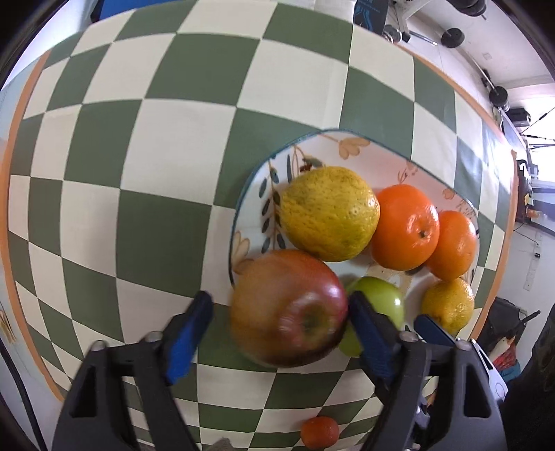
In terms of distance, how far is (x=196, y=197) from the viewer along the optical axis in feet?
0.46

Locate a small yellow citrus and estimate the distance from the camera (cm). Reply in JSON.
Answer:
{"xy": [447, 303], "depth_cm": 13.8}

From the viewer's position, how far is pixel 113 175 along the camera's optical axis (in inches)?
4.93

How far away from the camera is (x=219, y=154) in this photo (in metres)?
0.14

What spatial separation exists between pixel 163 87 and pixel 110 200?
0.10 metres

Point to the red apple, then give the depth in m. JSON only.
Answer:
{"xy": [289, 308], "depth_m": 0.083}

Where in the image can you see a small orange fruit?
(319, 432)

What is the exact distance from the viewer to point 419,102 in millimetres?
153

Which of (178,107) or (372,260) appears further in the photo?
(372,260)

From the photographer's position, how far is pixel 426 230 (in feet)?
0.37

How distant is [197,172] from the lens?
13.8 centimetres

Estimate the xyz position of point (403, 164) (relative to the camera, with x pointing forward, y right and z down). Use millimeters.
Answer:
(135, 94, -54)

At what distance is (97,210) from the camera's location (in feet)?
0.42

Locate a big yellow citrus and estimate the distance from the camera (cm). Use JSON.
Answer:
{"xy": [327, 213], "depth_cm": 9.6}

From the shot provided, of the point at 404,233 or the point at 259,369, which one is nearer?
the point at 404,233

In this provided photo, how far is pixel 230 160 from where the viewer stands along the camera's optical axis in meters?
0.14

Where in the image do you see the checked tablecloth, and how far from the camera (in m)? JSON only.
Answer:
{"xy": [138, 156], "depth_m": 0.127}

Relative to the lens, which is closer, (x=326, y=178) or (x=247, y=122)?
(x=326, y=178)

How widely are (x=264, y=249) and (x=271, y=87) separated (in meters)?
0.12

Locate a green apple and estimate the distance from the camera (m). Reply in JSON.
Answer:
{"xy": [385, 301], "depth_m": 0.126}

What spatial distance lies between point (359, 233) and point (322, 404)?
24.5cm

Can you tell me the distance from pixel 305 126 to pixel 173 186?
107mm

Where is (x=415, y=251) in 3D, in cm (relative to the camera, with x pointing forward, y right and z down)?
(11.8, 8.9, 1.1)
